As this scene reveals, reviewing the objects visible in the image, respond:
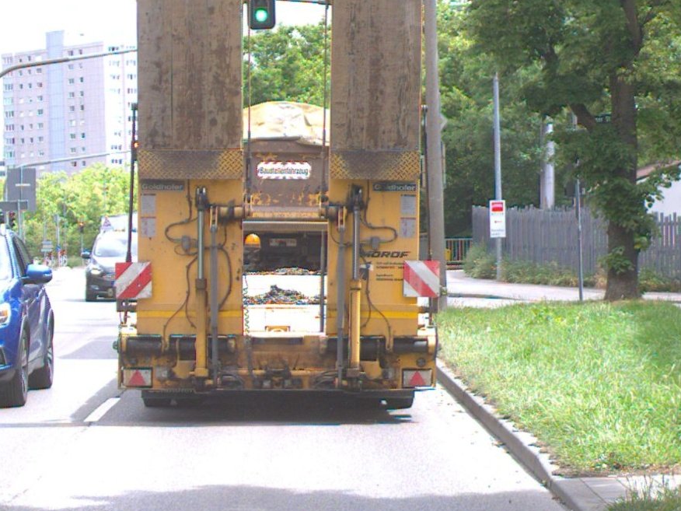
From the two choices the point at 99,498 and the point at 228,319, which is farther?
the point at 228,319

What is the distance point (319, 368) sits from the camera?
2072 cm

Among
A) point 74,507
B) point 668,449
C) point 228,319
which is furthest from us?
point 228,319

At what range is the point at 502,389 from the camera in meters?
23.0

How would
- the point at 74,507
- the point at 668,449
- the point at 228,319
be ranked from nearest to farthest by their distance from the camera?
1. the point at 74,507
2. the point at 668,449
3. the point at 228,319

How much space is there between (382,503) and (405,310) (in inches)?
221

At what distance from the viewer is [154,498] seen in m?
15.3

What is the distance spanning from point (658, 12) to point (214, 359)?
25.3 m

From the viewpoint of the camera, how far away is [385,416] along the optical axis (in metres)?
22.1

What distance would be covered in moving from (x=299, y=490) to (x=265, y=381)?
4.95 metres

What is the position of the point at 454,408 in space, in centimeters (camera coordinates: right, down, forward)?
(98, 131, 2301)

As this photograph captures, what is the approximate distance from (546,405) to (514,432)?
12.7 inches

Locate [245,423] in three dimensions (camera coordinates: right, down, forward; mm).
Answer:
(-748, 1318, 20981)

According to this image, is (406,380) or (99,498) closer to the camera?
(99,498)

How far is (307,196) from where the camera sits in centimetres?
3170

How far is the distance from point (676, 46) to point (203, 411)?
2252 centimetres

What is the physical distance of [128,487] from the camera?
628 inches

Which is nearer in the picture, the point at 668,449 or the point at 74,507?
the point at 74,507

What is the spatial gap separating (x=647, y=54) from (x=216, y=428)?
2537 cm

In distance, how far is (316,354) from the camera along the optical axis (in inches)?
819

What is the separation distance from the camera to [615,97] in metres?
45.9

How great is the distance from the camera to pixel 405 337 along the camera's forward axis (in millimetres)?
20589

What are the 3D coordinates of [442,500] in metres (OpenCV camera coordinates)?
(0.58, 1.39, 15.22)
